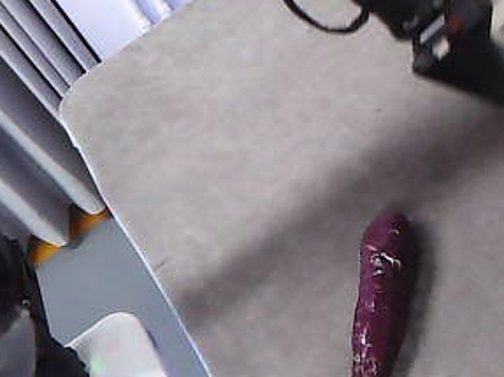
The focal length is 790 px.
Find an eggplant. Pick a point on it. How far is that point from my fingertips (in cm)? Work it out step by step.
Where the fingertips would meet: pixel (322, 366), depth ≈ 12.3 cm
Eggplant: pixel (376, 316), depth ≈ 55.8 cm
Ahead = object depth - fingertip depth = 55.8 - 12.3 = 43.5 cm
Right of the fingertips ≈ 4.2 cm
Down from the fingertips ≈ 7.0 cm
Distance = √(ahead² + right² + down²) = √(43.5² + 4.2² + 7.0²) = 44.3 cm
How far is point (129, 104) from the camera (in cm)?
85.9
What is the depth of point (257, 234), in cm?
68.2
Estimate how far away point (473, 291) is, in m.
0.577
